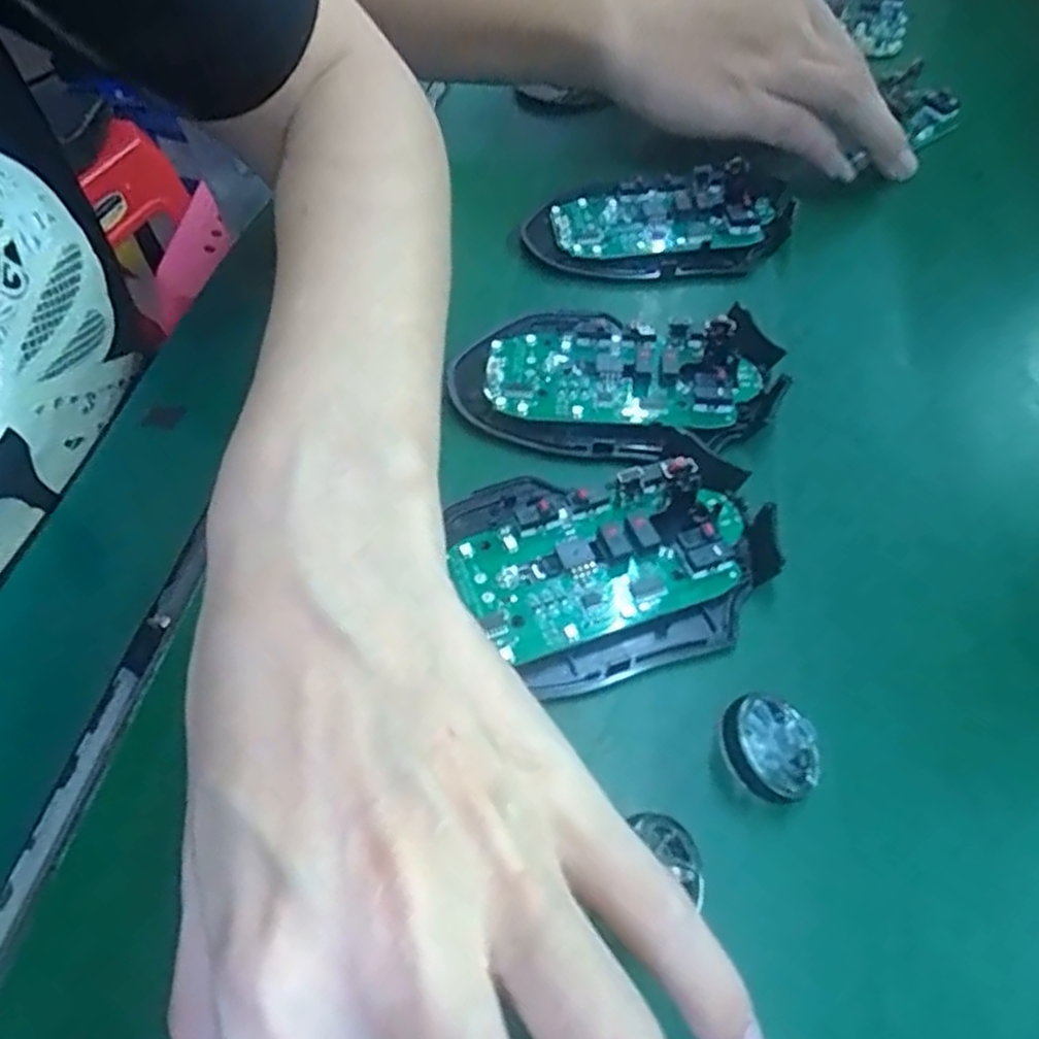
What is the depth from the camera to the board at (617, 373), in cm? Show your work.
Edges: (449, 395), (790, 379)
Actual size across the line of sight: about 12.2 cm
Size in pixels = sqrt((790 - 449)^2 + (395 - 379)^2) = 341 px
Focal length: about 720 px
Depth = focal length * actual size / size in pixels = 720 * 12.2 / 341 = 25.8 cm
